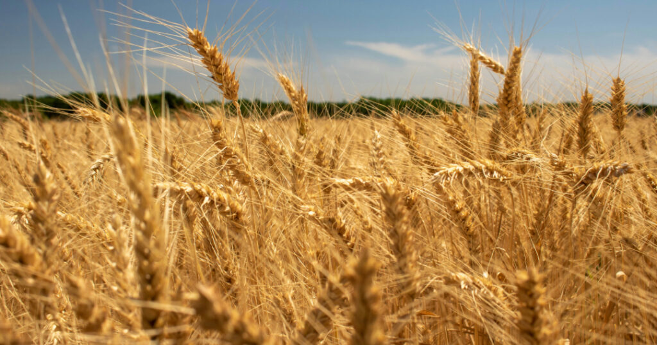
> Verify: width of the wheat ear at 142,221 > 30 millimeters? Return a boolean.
False
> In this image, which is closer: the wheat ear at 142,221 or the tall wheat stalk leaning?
The wheat ear.
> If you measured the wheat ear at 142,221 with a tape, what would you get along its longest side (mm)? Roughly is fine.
Around 98 millimeters.
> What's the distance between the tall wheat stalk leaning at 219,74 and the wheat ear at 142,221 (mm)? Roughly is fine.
Around 261 millimeters.
